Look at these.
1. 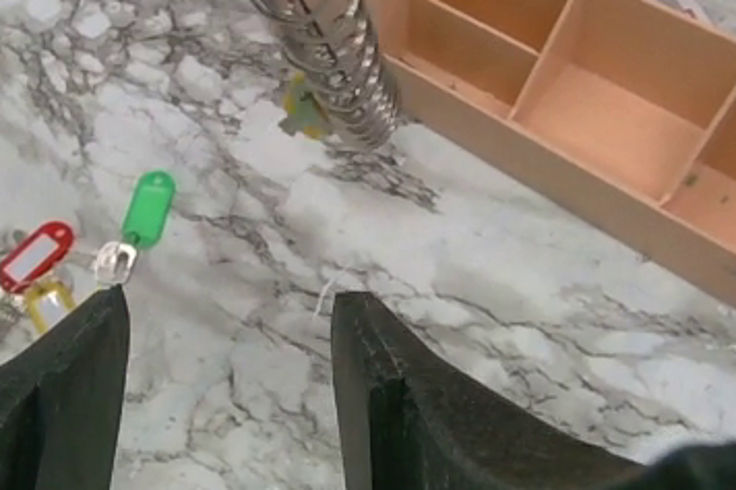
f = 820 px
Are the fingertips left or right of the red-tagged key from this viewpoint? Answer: right
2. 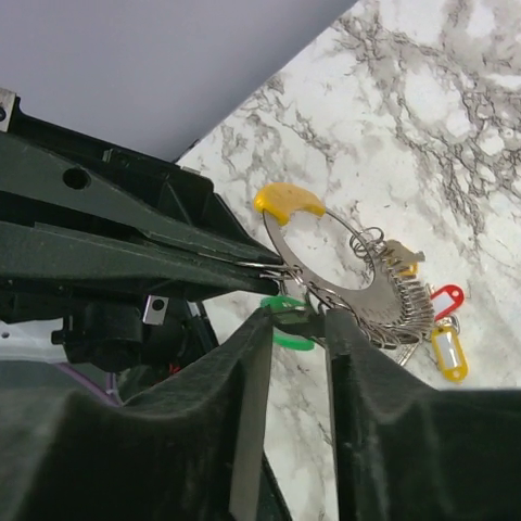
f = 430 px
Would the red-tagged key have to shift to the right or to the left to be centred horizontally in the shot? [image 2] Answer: left
